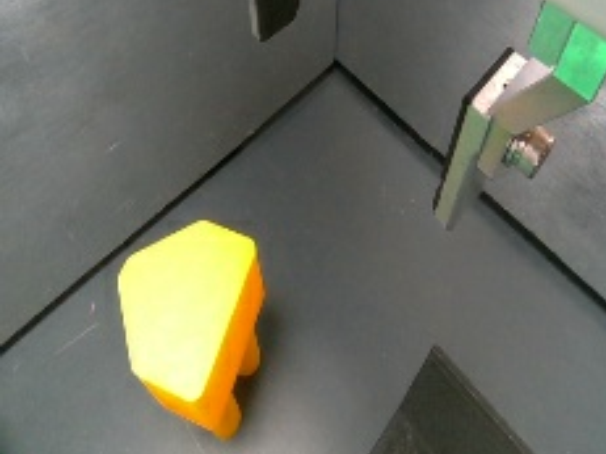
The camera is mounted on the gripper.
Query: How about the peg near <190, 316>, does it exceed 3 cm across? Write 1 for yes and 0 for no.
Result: 1
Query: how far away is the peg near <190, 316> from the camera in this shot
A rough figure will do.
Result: 19 cm.
